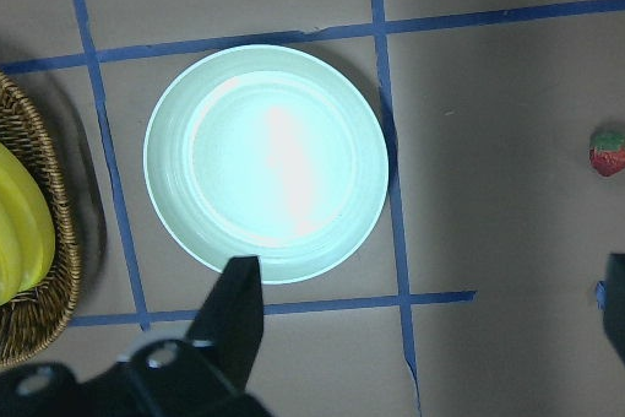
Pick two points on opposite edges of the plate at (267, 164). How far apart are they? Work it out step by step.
Real size ≈ 19.4 cm
Edge pixels: (146, 132), (385, 192)
Size in the image = √((385 - 146)² + (192 - 132)²) = 246 px
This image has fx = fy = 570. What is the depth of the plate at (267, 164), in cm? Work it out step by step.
Distance = focal length × real size / size in the image = 570 × 19.4 / 246 = 45.0 cm
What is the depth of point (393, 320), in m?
0.507
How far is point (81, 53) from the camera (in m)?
0.462
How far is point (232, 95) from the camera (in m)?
0.456
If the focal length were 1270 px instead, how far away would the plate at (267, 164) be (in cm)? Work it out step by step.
Distance = focal length × real size / size in the image = 1270 × 19.4 / 246 = 100.2 cm
